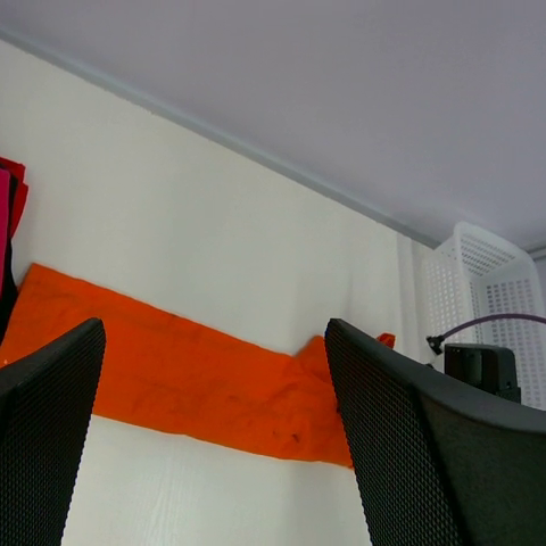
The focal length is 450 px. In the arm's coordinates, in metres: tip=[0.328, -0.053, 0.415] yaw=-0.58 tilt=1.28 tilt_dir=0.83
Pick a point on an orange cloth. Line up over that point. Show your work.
Orange cloth: at (179, 375)
Spot straight below the gripper: (42, 410)
Offset right in the picture ~ 0.155 m
Offset up in the picture ~ 0.046 m
Picture right, in the arm's axes = (cos(yaw), sin(yaw)) = (cos(-0.58), sin(-0.58)) = (0.836, -0.548)
Picture up, in the arm's axes = (-sin(yaw), cos(yaw)) = (0.548, 0.836)
Move = offset right * picture right + offset up * picture up = 0.155 * (0.836, -0.548) + 0.046 * (0.548, 0.836) = (0.155, -0.046) m
Target = tip + move = (0.328, -0.053) + (0.155, -0.046) = (0.483, -0.099) m
Distance to move = sqrt(0.155**2 + (-0.046)**2) = 0.162 m
Lined up before moving (within 0.02 m)? 0.162 >= 0.02, so no
